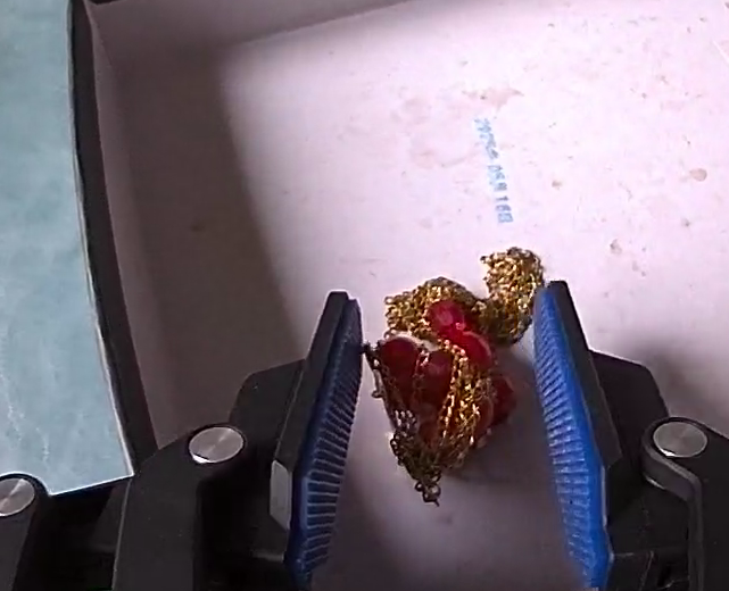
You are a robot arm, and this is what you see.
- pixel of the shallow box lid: (88, 93)
